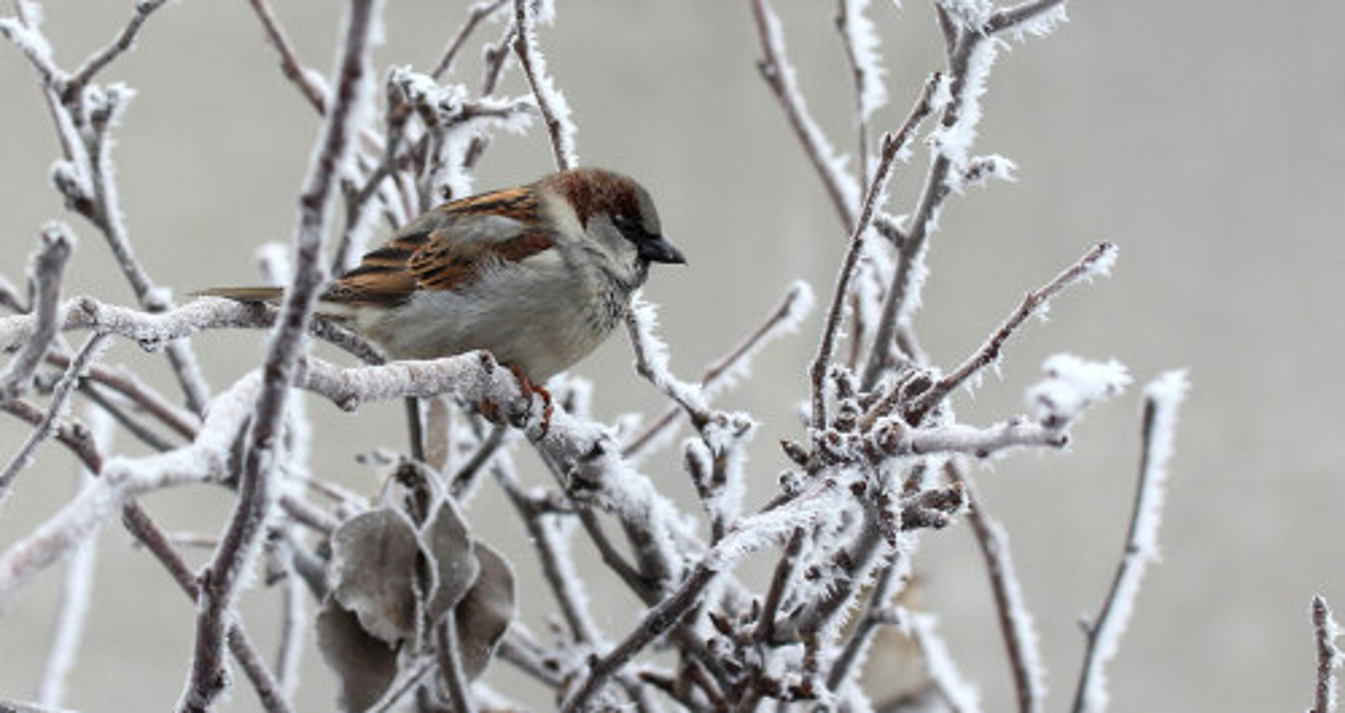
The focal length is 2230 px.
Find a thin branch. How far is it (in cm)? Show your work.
Location: (921, 219)
Endpoints: (870, 388), (975, 33)
Size in the image = √((975 − 870)² + (388 − 33)²) = 370 px
True size ≈ 10.2 cm
Distance = focal length × true size / size in the image = 2230 × 10.2 / 370 = 61.5 cm
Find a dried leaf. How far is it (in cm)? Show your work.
Location: (485, 612)
Endpoints: (469, 679), (496, 552)
Size in the image = √((496 − 469)² + (679 − 552)²) = 130 px
True size ≈ 3.6 cm
Distance = focal length × true size / size in the image = 2230 × 3.6 / 130 = 61.8 cm
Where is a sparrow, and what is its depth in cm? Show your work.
Location: (504, 275)
Endpoints: (203, 291), (671, 243)
Size in the image = √((671 − 203)² + (291 − 243)²) = 470 px
True size ≈ 16.5 cm
Distance = focal length × true size / size in the image = 2230 × 16.5 / 470 = 78.3 cm
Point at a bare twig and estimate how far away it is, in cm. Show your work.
Location: (859, 248)
Endpoints: (813, 426), (934, 76)
Size in the image = √((934 − 813)² + (426 − 76)²) = 370 px
True size ≈ 9.2 cm
Distance = focal length × true size / size in the image = 2230 × 9.2 / 370 = 55.4 cm
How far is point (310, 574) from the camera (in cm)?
68.2
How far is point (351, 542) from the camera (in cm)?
60.9
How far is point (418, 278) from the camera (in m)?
0.771
